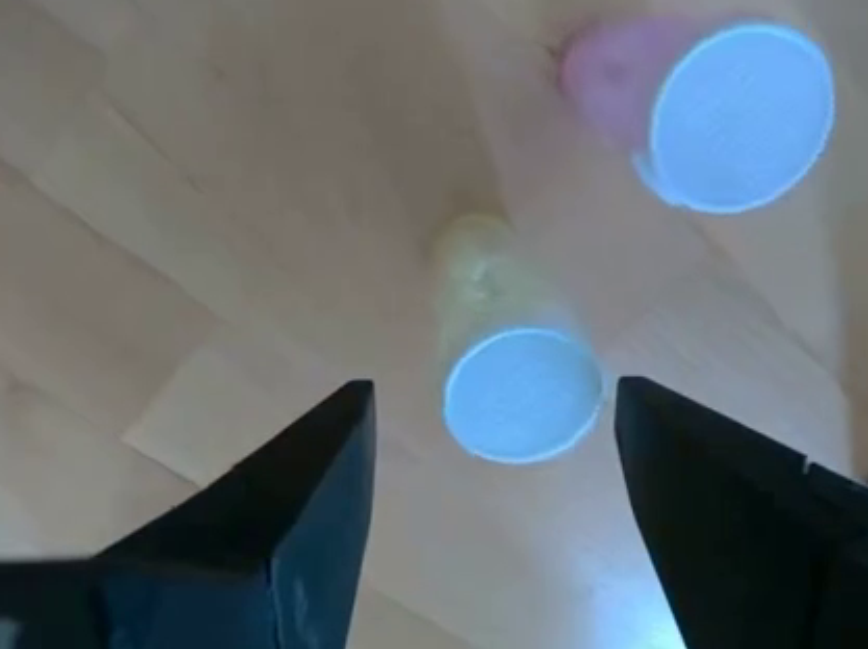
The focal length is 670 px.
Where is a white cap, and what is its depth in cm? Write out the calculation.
Location: (527, 375)
Edges: (446, 395), (602, 395)
Size in pixels = 602 - 446 = 156 px
Real size ~ 2.5 cm
Distance from the camera = focal length * real size / size in pixels = 670 * 2.5 / 156 = 10.7 cm
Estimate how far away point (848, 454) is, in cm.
19.7
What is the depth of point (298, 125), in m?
0.148
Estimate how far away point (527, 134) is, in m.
0.152
